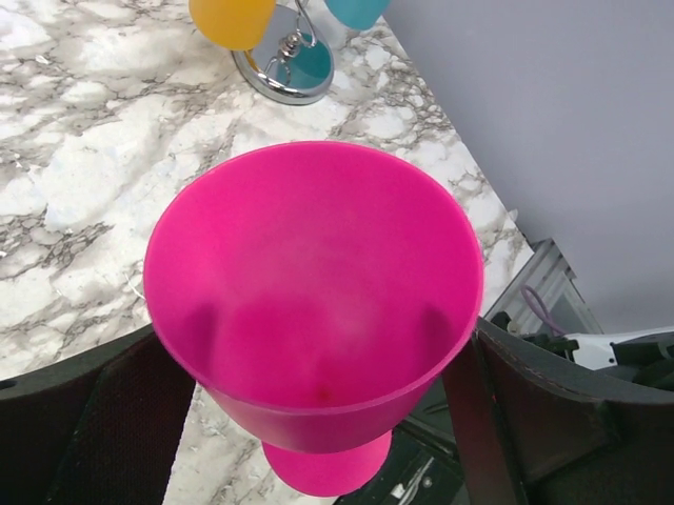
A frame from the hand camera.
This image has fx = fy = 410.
The actual distance between the spot at pixel 54,303 and the spot at pixel 501,470 is close to 0.405 meters.
The spot at pixel 407,248 is at a depth of 0.139 meters.
From the look of it, the spot at pixel 452,53 is 0.698 meters from the camera.
The photo places the spot at pixel 501,470 at a depth of 0.091 meters.
The camera is separated from the spot at pixel 269,261 by 0.149 meters.
Relative to the camera, the spot at pixel 54,303 sits at a depth of 0.369 meters.
Taking depth into account, the spot at pixel 364,209 and the spot at pixel 269,261 are 0.039 meters apart.
